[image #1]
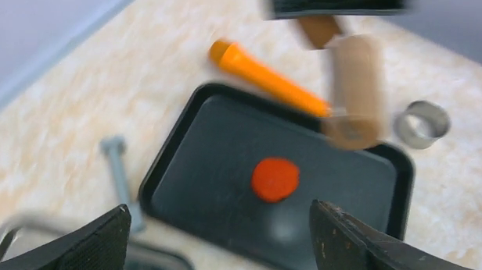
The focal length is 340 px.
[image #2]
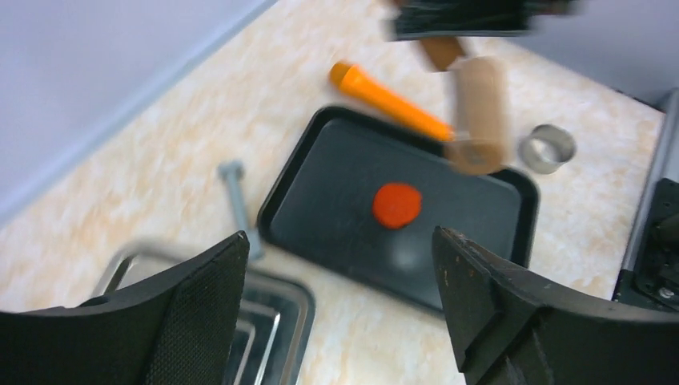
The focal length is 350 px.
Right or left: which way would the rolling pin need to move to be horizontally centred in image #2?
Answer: left
